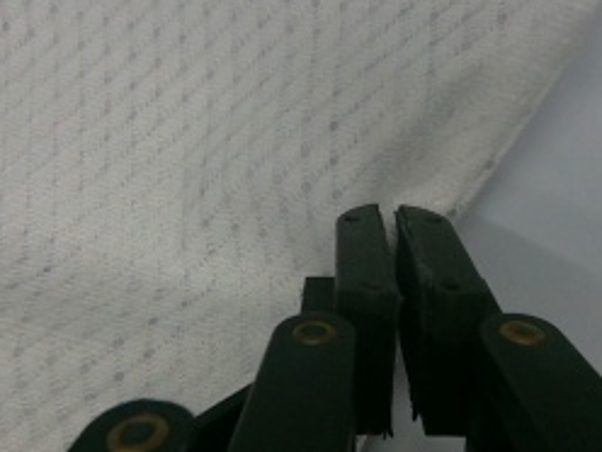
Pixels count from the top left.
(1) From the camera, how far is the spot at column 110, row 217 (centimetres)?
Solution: I'd estimate 12.8 cm.
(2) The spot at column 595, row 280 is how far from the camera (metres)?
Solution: I'd say 0.107 m.
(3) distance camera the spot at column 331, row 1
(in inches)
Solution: About 4.4 in from the camera.
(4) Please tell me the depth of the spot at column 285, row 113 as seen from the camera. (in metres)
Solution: I'd say 0.118 m.
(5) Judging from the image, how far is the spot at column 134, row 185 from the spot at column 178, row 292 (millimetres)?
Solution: The distance is about 29 mm.
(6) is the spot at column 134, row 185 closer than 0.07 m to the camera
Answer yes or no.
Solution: no
